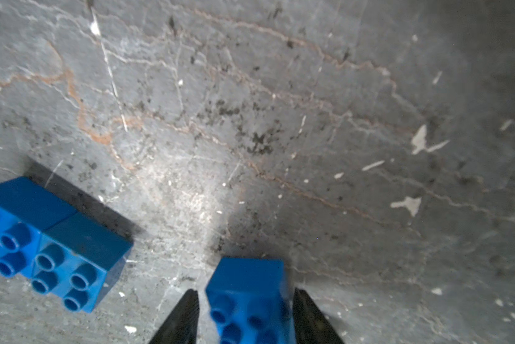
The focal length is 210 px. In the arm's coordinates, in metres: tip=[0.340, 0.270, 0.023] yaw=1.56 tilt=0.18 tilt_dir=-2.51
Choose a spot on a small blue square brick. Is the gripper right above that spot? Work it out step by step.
Small blue square brick: pixel (248, 283)
Going straight down, the gripper lands at: (250, 298)
Offset right in the picture ≈ 0.000 m
Offset up in the picture ≈ 0.012 m
Picture right, in the arm's axes = (cos(yaw), sin(yaw)) = (cos(1.56), sin(1.56)) = (0.011, 1.000)
Picture up, in the arm's axes = (-sin(yaw), cos(yaw)) = (-1.000, 0.011)
Move = offset right × picture right + offset up × picture up = 0.000 × (0.011, 1.000) + 0.012 × (-1.000, 0.011) = (-0.012, 0.000) m
New position = tip + move = (0.340, 0.270) + (-0.012, 0.000) = (0.328, 0.270) m
Distance to move = √((-0.012)² + 0.000²) = 0.012 m
Lined up (within 0.02 m)? 0.012 < 0.02, so yes
